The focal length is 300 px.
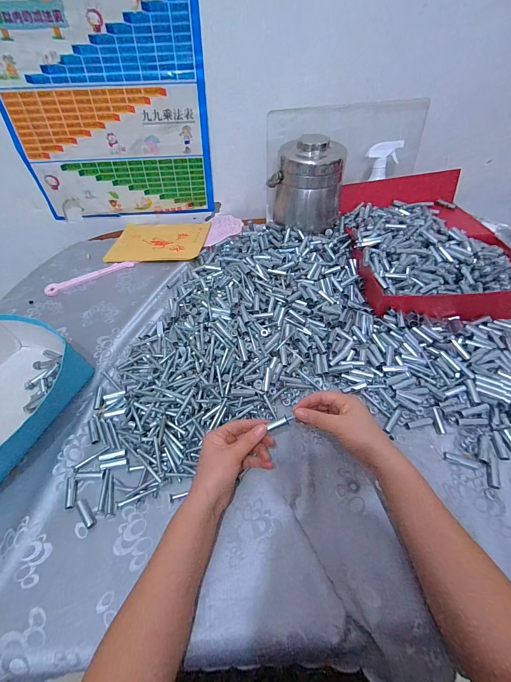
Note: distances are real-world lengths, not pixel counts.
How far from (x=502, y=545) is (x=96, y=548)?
0.494 metres

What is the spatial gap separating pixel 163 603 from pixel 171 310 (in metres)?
0.470

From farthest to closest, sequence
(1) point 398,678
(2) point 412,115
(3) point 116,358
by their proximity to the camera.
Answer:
(2) point 412,115
(3) point 116,358
(1) point 398,678

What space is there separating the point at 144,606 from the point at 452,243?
771 mm

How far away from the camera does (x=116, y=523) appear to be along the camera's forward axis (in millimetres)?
389

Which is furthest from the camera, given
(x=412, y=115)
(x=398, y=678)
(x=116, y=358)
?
(x=412, y=115)

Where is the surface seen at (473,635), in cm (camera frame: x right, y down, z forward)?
(19.9, 27.0, 29.9)

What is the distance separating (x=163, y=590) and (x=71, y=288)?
0.645 meters

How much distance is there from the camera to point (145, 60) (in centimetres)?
59.4

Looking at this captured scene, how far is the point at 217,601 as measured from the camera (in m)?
0.346

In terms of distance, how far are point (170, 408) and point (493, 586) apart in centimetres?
40.5

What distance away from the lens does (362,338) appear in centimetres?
56.7

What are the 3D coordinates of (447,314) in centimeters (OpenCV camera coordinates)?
(36.7, -5.4, 60.0)

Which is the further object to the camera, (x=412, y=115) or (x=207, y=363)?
(x=412, y=115)

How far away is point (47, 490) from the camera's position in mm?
408

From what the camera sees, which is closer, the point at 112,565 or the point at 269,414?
the point at 112,565

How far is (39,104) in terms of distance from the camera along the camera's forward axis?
2.029ft

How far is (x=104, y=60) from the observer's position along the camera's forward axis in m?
0.583

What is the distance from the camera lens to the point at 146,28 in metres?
0.561

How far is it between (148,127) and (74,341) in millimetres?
530

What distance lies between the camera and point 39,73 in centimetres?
58.6

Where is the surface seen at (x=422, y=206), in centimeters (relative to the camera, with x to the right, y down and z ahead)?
(40.7, -33.1, 75.0)
